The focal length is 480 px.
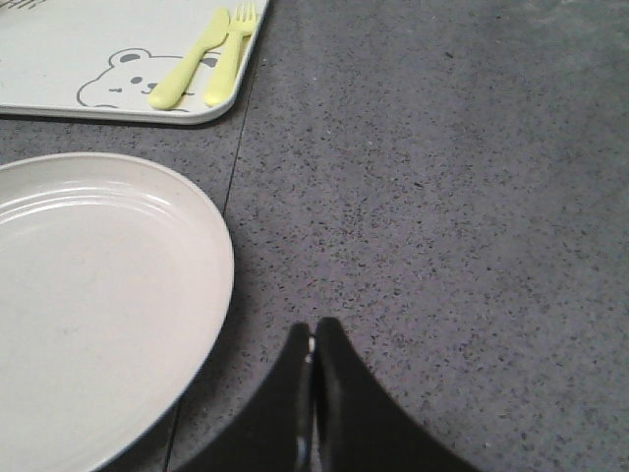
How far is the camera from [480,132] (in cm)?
36.1

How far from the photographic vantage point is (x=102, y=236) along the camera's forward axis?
0.29 m

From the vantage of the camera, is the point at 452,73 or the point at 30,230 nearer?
the point at 30,230

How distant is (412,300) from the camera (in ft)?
0.85

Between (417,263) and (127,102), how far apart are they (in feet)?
0.84

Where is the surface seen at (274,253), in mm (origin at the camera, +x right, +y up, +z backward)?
(-22, -17, -282)

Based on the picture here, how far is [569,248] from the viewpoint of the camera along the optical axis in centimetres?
28.5

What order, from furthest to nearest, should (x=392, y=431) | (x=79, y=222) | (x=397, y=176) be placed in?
(x=397, y=176)
(x=79, y=222)
(x=392, y=431)

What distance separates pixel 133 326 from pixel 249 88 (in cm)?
22.7

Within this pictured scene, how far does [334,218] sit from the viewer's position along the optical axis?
0.30m

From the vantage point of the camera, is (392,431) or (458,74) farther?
(458,74)

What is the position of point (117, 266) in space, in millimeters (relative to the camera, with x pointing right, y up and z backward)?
(-109, -24, -272)

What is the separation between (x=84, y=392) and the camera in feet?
0.73

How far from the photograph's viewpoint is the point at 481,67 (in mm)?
424

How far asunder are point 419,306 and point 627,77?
313 mm

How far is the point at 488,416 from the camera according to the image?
21.8cm

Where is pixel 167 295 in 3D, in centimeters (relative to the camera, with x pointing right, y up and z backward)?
(-7.7, -3.8, -25.8)

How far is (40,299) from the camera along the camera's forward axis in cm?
25.9

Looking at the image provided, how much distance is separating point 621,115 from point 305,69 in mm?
254

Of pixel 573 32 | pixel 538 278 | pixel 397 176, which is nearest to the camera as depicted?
pixel 538 278

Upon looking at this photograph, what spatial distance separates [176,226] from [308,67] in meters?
0.21

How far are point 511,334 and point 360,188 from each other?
128mm

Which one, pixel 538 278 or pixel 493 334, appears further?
pixel 538 278
